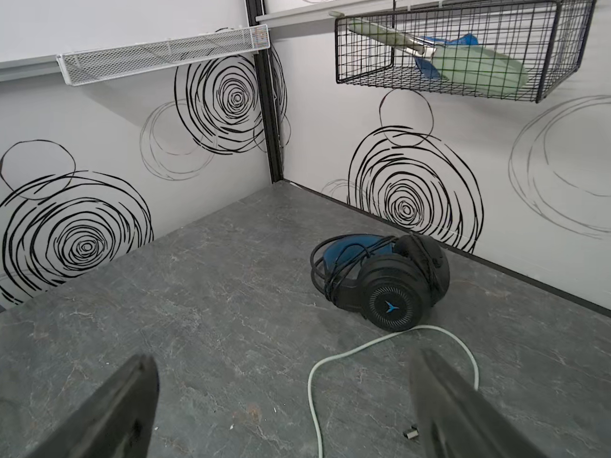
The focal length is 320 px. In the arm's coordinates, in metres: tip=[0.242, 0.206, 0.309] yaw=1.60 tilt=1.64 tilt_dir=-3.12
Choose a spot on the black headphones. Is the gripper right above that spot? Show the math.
Black headphones: pixel (380, 281)
Where the gripper would land: below the image
Error right in the image ≈ 0.115 m
Error up in the image ≈ 0.280 m
Image right, in the arm's axes = (cos(yaw), sin(yaw)) = (cos(1.60), sin(1.60)) = (-0.029, 1.000)
Image up, in the arm's axes = (-sin(yaw), cos(yaw)) = (-1.000, -0.029)
Move = error right * image right + error up * image up = 0.115 * (-0.029, 1.000) + 0.280 * (-1.000, -0.029) = (-0.283, 0.107) m
Goal = tip + move = (0.242, 0.206) + (-0.283, 0.107) = (-0.041, 0.313) m
Distance to move = sqrt((-0.283)^2 + 0.107^2) = 0.303 m
Lined up (within 0.02 m)? 0.303 >= 0.02, so no
